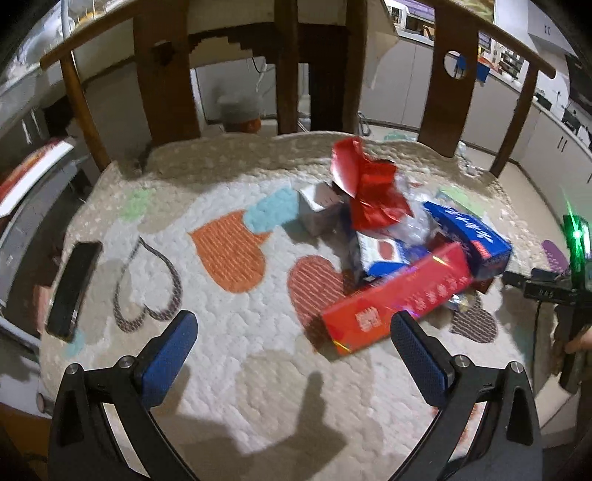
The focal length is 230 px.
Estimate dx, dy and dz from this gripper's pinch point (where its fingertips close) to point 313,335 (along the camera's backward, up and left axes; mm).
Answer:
(-61, -44, -16)

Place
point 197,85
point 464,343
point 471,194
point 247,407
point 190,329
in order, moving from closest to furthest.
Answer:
point 190,329, point 247,407, point 464,343, point 471,194, point 197,85

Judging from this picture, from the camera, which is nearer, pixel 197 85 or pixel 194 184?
pixel 194 184

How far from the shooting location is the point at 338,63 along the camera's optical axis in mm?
236

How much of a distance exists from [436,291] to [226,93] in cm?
163.2

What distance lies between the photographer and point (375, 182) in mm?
195

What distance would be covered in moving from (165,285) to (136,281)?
47mm

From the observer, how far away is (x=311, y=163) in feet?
1.123

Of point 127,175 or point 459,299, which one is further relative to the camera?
point 127,175

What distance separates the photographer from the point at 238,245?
255 mm

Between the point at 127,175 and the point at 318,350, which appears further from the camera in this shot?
the point at 127,175

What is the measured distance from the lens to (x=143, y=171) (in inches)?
14.08

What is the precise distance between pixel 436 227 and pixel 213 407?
275 millimetres

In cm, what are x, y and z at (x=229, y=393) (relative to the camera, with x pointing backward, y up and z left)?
(-15.8, -12.4, 5.6)

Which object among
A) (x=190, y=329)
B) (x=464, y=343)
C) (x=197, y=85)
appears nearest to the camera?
(x=190, y=329)

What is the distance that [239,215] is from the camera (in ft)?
0.933

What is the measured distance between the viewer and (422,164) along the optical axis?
1.154ft

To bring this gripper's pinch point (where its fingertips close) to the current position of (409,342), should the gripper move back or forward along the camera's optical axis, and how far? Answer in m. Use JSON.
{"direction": "back", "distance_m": 0.046}

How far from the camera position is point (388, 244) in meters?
0.211

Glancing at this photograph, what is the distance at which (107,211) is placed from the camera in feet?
1.008

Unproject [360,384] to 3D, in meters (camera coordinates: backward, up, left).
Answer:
(-0.162, -0.117, -0.056)

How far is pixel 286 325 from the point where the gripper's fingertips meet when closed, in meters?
0.077

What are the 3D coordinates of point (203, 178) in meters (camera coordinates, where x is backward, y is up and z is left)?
(-0.343, 0.113, 0.152)

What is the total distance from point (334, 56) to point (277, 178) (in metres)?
0.208

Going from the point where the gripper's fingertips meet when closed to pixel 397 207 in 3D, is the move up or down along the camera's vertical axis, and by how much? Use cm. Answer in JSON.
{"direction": "up", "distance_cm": 7.3}

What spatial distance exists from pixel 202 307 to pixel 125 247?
0.542 ft

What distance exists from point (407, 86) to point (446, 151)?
1.299m
